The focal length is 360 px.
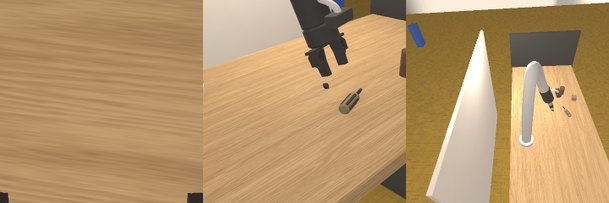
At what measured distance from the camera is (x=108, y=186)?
136mm

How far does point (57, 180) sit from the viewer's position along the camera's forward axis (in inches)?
5.51

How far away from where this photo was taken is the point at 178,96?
5.32 inches

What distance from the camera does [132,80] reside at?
0.14 m

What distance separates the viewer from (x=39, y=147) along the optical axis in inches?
5.61

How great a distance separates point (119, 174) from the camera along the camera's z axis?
0.14 meters

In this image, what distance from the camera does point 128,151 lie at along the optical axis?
0.14m
